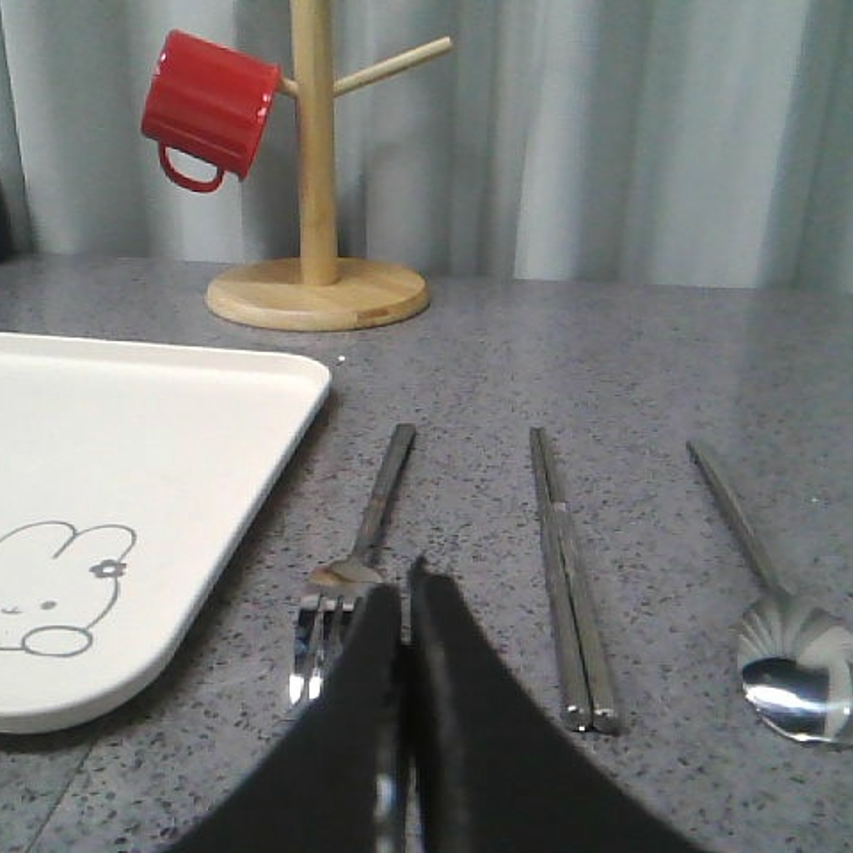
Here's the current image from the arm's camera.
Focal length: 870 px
If the jaws kept going straight ahead, would they pass within 1.7 inches of the fork?
A) No
B) Yes

A)

What's the left-right, up-down, front-back correction to get the jaws on the spoon?
A) right by 4.3 inches, up by 3.3 inches, forward by 4.0 inches
B) left by 4.3 inches, down by 3.3 inches, forward by 4.0 inches
C) left by 4.3 inches, up by 3.3 inches, forward by 4.0 inches
D) right by 4.3 inches, down by 3.3 inches, forward by 4.0 inches

D)

how far forward must the claw go to be level with the slim shiny silver utensil located at (585,676)
A) 1.3 inches
B) 0.7 inches
C) 4.2 inches
D) 2.3 inches

C)

What lateral offset do the fingertips have to make up to be aligned with the slim shiny silver utensil located at (585,676)?
A) left by 1.9 inches
B) right by 1.9 inches

B)

